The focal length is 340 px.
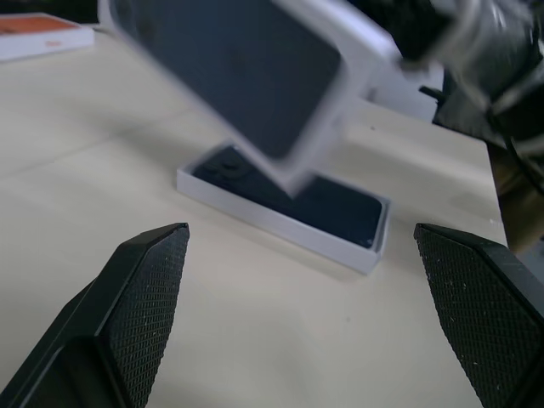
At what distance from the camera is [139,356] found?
0.221ft

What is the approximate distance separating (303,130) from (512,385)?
13.0 centimetres

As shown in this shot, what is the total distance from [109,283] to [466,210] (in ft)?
1.314

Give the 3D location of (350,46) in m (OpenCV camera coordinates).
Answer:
(0.032, -0.067, 0.139)

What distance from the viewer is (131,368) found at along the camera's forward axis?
6.4 centimetres

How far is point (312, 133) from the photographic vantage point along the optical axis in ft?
0.540

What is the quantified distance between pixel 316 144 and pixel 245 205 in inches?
4.24

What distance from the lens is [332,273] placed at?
0.244 meters

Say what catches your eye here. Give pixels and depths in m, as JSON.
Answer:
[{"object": "box", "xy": [273, 223], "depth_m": 0.258}]

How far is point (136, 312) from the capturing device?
0.066 m

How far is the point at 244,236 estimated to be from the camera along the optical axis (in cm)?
25.3

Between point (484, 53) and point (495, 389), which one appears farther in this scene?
point (484, 53)

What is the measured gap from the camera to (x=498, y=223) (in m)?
0.369

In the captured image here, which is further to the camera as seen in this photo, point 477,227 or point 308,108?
point 477,227

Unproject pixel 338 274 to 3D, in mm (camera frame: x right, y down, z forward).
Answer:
(48, 50, 244)

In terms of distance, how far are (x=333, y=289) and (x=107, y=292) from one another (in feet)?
0.617

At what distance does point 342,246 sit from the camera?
245mm

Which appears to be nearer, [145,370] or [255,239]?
[145,370]
